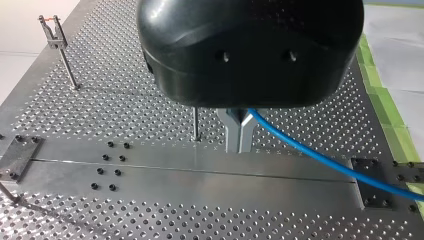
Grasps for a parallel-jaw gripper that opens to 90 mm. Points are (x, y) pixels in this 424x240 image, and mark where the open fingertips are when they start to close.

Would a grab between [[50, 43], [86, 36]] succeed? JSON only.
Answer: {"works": false, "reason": "misses"}

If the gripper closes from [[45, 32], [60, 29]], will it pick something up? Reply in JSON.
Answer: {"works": false, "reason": "too_narrow"}

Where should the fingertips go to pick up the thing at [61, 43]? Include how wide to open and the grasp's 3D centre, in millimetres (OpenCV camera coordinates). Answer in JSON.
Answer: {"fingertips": [[34, 34], [70, 27]], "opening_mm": 63, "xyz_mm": [-304, -180, 575]}

